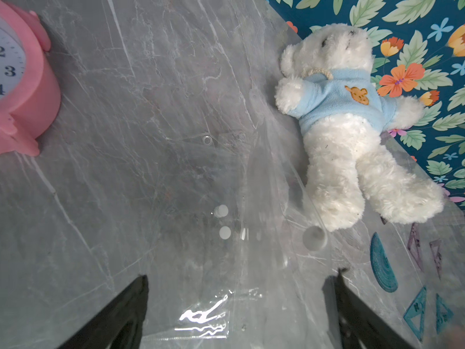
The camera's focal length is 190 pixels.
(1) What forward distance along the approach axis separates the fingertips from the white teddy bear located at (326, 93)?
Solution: 0.219 m
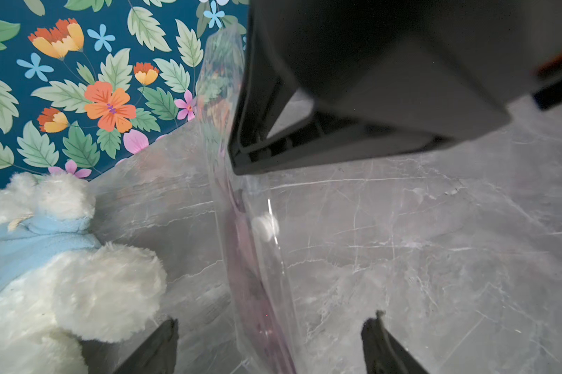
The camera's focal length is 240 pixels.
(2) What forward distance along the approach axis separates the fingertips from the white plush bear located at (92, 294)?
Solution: 0.063 m
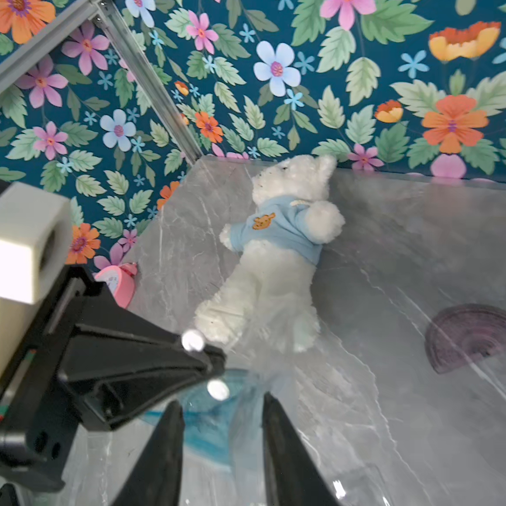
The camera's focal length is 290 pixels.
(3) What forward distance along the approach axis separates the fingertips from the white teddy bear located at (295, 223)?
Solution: 0.315 m
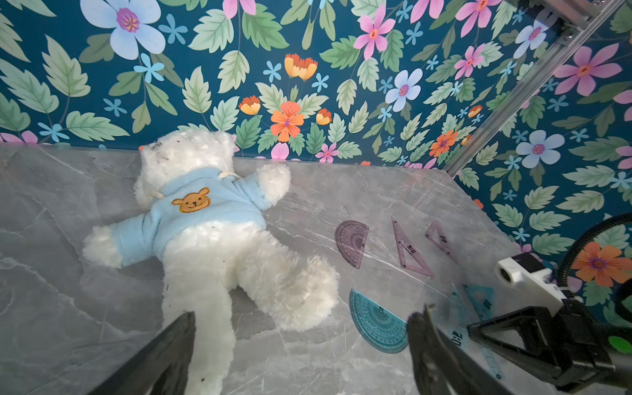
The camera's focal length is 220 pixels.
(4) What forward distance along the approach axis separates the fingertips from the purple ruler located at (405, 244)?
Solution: 0.289 m
